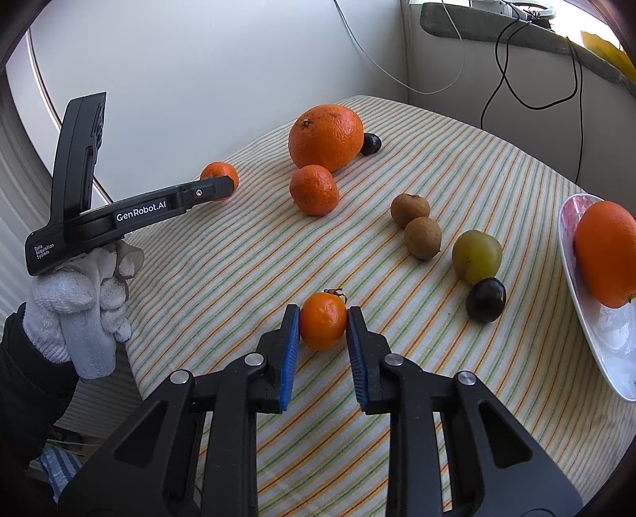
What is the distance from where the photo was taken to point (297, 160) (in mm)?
212

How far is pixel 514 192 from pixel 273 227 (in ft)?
0.706

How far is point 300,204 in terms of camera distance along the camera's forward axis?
177mm

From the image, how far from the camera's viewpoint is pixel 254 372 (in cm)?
7.2

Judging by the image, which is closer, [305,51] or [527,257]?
[527,257]

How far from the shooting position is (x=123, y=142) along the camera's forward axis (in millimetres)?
192

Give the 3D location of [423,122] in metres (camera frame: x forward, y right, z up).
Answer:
(0.260, 0.131, 0.165)

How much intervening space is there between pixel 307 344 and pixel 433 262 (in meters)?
0.092

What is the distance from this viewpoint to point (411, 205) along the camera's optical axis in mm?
156

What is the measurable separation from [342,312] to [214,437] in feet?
0.263

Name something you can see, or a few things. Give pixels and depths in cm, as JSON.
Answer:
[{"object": "small orange tomato", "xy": [323, 320], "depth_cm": 10.8}]

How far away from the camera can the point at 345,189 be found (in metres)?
0.201

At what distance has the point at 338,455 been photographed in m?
0.086

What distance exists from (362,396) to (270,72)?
36.2cm

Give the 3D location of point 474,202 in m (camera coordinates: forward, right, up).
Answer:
(0.167, 0.125, 0.040)

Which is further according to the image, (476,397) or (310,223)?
(310,223)

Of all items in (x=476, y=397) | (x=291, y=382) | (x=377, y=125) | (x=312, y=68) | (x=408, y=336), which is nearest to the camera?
(x=476, y=397)

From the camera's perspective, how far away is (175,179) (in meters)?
0.266
